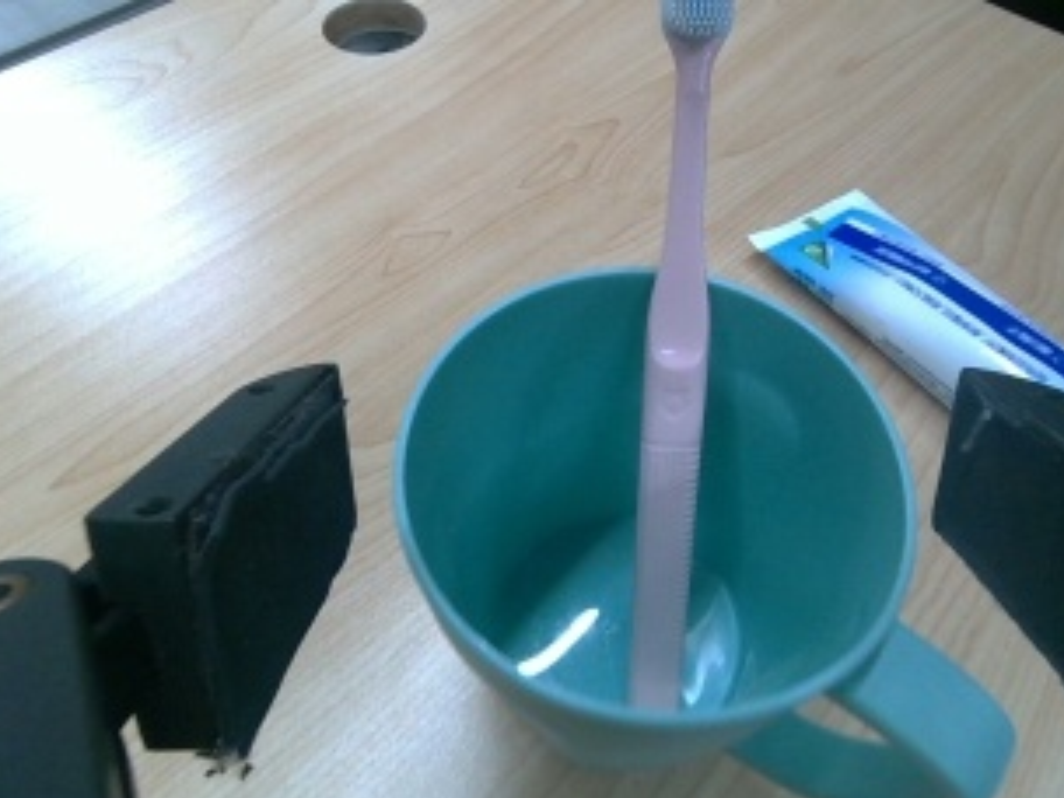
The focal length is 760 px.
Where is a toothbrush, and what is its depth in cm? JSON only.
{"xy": [670, 351], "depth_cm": 14.3}
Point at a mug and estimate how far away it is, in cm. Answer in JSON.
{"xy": [526, 460], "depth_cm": 17.6}
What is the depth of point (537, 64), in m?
0.355
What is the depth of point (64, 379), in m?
0.248
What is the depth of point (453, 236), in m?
0.293
